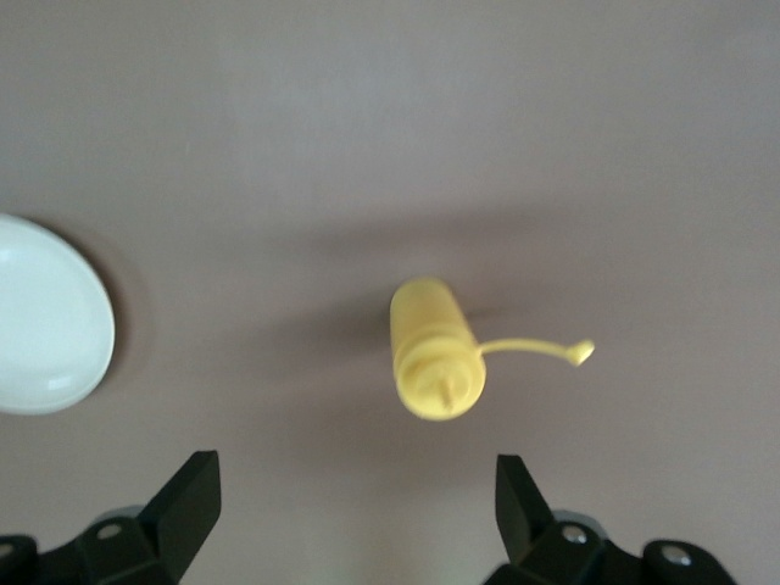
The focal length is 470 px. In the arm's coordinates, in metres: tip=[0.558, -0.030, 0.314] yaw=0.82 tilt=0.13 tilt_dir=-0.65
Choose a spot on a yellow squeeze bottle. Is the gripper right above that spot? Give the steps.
Yellow squeeze bottle: at (440, 371)
Spot straight below the gripper: (374, 277)
Gap right in the picture: about 0.046 m
Gap up in the picture: about -0.028 m
Picture right, in the arm's axes = (cos(yaw), sin(yaw)) = (cos(0.82), sin(0.82)) = (0.682, 0.731)
Picture up, in the arm's axes = (-sin(yaw), cos(yaw)) = (-0.731, 0.682)
Move = gap right * picture right + gap up * picture up = 0.046 * (0.682, 0.731) + (-0.028) * (-0.731, 0.682) = (0.052, 0.015) m
Target = tip + move = (0.558, -0.030) + (0.052, 0.015) = (0.610, -0.015) m
Distance to move = sqrt(0.052^2 + 0.015^2) = 0.054 m
Lined up (within 0.02 m)? 0.054 >= 0.02, so no
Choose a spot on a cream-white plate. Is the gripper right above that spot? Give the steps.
Cream-white plate: at (55, 305)
Spot straight below the gripper: (374, 277)
Gap right in the picture: about -0.320 m
Gap up in the picture: about -0.021 m
Picture right, in the arm's axes = (cos(yaw), sin(yaw)) = (cos(0.82), sin(0.82)) = (0.682, 0.731)
Picture up, in the arm's axes = (-sin(yaw), cos(yaw)) = (-0.731, 0.682)
Move = gap right * picture right + gap up * picture up = -0.320 * (0.682, 0.731) + (-0.021) * (-0.731, 0.682) = (-0.203, -0.248) m
Target = tip + move = (0.558, -0.030) + (-0.203, -0.248) = (0.355, -0.278) m
Distance to move = sqrt((-0.203)^2 + (-0.248)^2) = 0.320 m
Lined up (within 0.02 m)? 0.320 >= 0.02, so no
